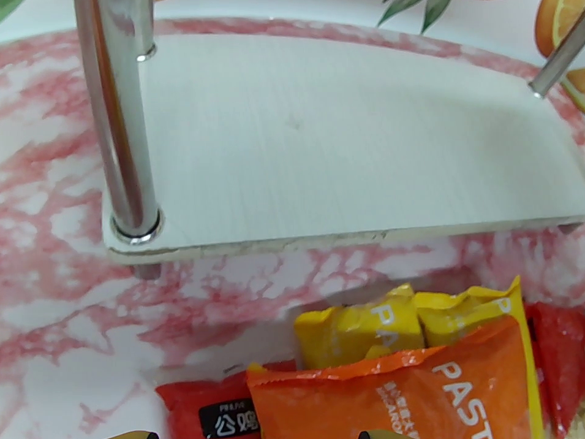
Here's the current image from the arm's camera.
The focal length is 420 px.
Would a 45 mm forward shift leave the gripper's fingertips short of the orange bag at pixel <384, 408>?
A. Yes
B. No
A.
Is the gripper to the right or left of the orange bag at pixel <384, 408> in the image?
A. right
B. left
B.
